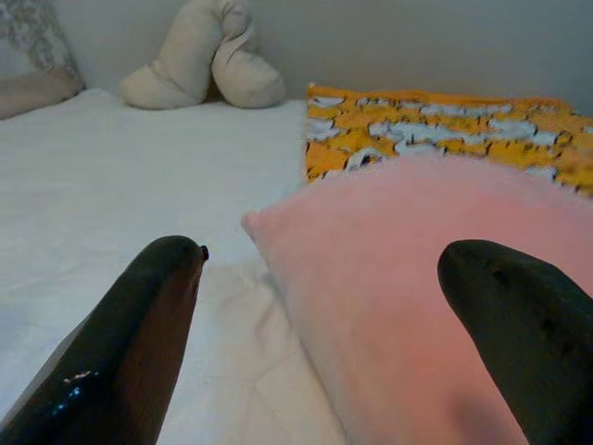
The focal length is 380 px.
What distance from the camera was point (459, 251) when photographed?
9.6cm

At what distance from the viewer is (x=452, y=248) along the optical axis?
0.326ft

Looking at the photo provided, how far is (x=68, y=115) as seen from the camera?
3.184ft

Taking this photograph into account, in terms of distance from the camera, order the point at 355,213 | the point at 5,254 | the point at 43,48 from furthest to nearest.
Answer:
the point at 43,48
the point at 5,254
the point at 355,213

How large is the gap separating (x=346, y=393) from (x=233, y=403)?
125 millimetres

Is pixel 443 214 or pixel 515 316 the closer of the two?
pixel 515 316

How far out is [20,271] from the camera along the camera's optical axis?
16.60 inches

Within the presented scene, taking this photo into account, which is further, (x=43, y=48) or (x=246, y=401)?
(x=43, y=48)

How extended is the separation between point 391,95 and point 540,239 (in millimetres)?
1050

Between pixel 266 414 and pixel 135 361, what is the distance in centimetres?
24.0

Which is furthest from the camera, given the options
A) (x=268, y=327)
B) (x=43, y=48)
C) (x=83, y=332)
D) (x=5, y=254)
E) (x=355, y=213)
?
(x=43, y=48)

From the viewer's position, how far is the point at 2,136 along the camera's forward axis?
0.828 meters

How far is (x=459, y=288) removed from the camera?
9.6 cm

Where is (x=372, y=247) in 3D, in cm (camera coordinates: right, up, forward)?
(4.2, -1.6, 21.9)

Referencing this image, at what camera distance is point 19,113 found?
101.1 cm

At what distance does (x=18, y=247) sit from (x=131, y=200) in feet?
0.515

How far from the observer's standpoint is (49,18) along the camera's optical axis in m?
1.155

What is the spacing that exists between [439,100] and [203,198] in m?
0.833

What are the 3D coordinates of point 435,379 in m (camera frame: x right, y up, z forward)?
(0.054, -0.063, 0.150)

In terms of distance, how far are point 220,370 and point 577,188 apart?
622 mm

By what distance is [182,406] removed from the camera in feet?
0.912

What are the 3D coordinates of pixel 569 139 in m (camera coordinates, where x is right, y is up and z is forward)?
(0.587, 0.177, 0.827)

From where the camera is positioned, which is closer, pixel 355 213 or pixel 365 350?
pixel 365 350
